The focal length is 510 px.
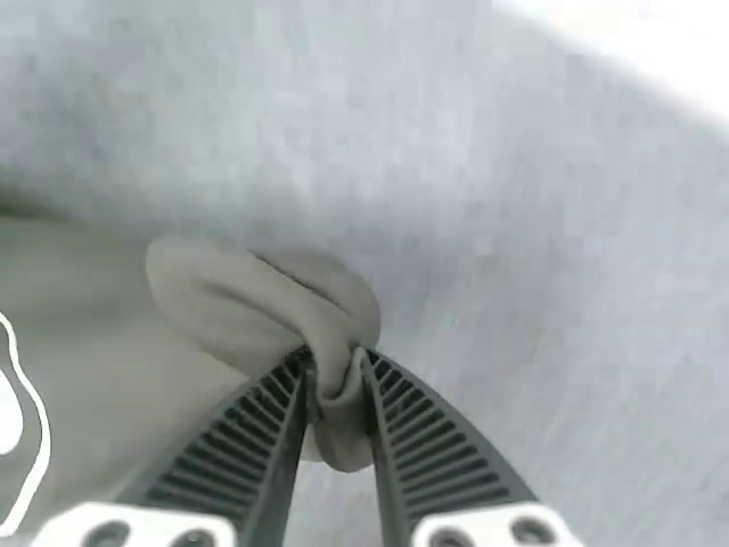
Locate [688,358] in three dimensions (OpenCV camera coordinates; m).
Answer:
(0.223, 0.060, 0.368)

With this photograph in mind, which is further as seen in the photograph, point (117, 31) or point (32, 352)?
point (117, 31)

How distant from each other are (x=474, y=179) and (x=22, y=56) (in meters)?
0.27

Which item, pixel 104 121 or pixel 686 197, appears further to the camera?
pixel 686 197

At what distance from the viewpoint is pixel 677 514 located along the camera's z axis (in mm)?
350

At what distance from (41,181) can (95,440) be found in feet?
0.47

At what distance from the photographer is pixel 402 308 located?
31.9 cm

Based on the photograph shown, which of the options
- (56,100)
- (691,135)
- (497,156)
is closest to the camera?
(56,100)

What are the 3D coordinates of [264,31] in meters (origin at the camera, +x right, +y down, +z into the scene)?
(-0.068, -0.149, 0.317)

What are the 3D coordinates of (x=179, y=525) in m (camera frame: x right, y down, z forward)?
(-0.026, 0.034, 0.069)

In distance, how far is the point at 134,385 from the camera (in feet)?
0.80

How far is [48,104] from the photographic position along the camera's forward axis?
0.928ft

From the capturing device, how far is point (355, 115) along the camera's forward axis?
32.6cm

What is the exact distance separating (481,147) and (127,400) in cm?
25.8

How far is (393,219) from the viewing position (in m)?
0.33

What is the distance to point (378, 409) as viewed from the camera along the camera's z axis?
104 mm

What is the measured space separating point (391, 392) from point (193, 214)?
0.22m

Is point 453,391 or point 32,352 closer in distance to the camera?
point 32,352

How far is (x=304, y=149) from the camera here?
1.034 ft

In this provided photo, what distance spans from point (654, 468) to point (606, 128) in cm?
23.9

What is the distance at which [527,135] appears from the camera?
354 mm

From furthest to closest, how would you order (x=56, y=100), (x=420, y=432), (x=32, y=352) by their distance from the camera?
1. (x=56, y=100)
2. (x=32, y=352)
3. (x=420, y=432)

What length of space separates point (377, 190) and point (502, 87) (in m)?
0.12
